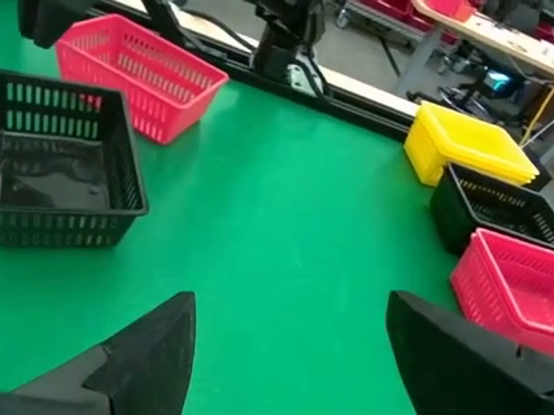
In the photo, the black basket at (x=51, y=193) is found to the left of the gripper.
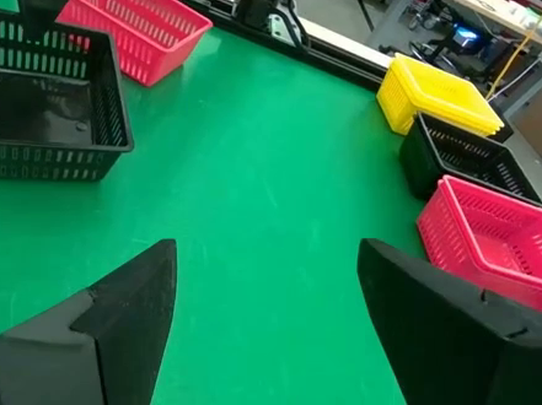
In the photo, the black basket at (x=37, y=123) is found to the left of the gripper.
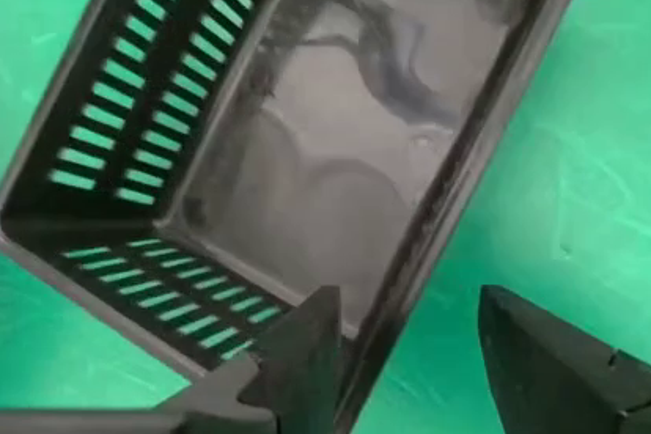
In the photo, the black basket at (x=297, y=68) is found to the left of the gripper.
